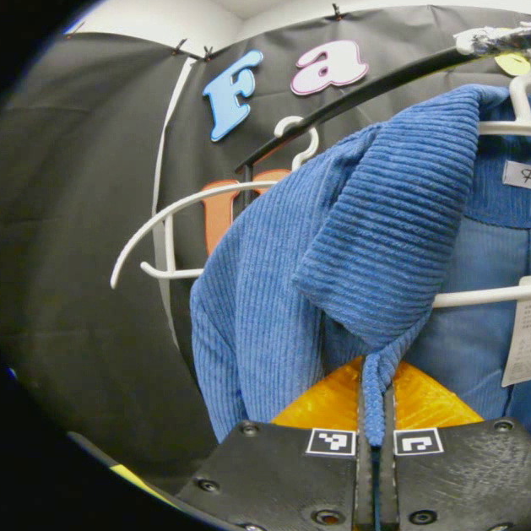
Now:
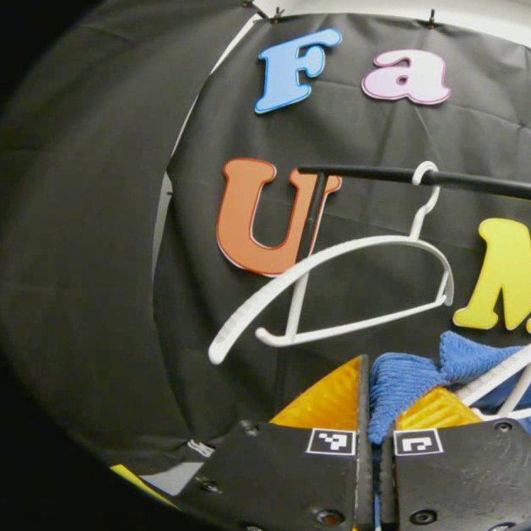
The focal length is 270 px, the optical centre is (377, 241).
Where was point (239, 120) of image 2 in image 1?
[201, 152]
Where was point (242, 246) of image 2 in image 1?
hidden
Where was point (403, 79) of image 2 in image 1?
[324, 71]
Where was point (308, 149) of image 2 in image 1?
[262, 158]
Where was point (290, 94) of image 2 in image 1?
[235, 117]
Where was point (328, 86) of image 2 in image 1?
[264, 99]
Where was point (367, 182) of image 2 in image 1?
hidden
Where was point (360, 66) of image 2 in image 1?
[286, 73]
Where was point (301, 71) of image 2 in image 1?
[238, 94]
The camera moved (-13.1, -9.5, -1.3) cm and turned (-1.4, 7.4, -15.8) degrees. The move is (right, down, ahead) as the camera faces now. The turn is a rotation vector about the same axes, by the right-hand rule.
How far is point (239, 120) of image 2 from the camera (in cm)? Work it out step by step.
Match in image 1: (201, 152)
Lens distortion: too large to triangulate
Estimated depth ≈ 56.2 cm
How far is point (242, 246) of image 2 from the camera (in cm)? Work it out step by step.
Match in image 1: hidden, so can't triangulate
Estimated depth ≈ 57.6 cm
